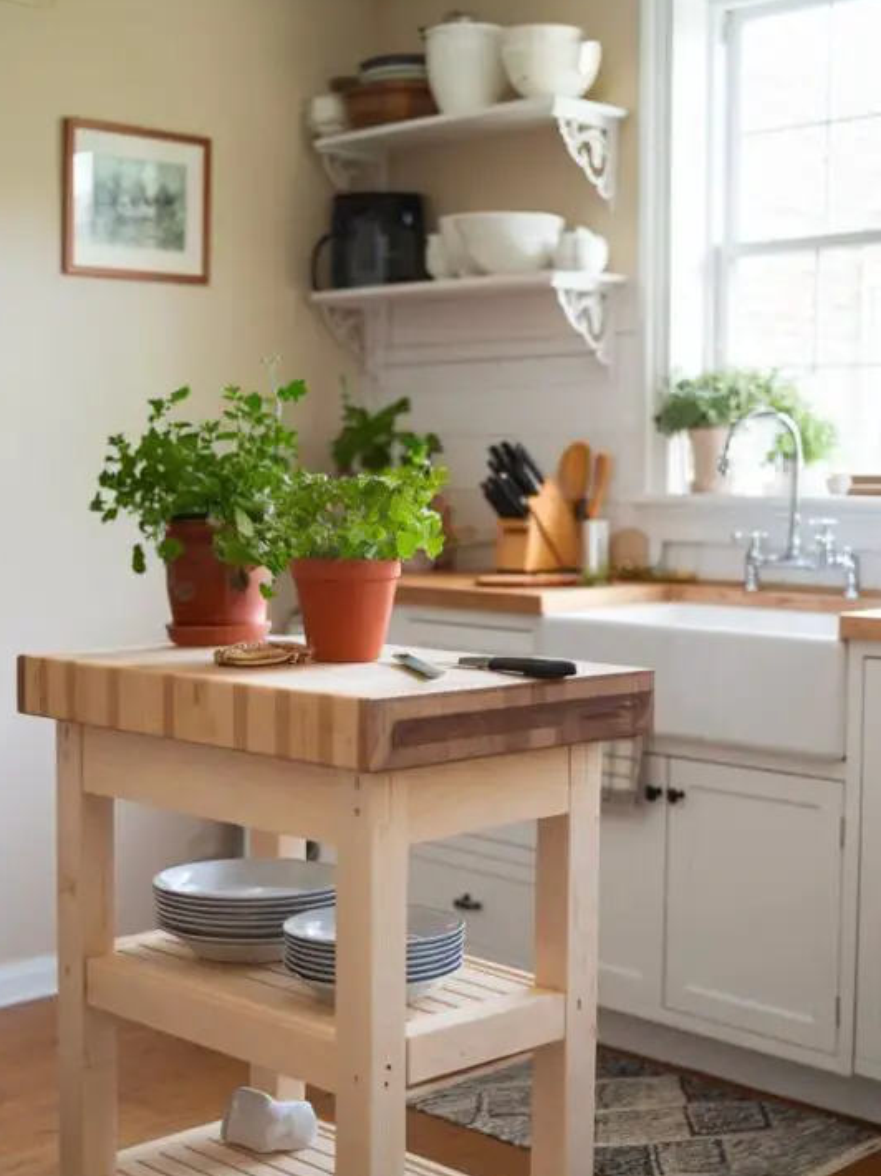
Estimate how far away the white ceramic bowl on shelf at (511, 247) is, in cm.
430.9
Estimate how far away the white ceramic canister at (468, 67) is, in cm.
439.5
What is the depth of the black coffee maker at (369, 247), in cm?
466.8
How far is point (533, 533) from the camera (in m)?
4.36
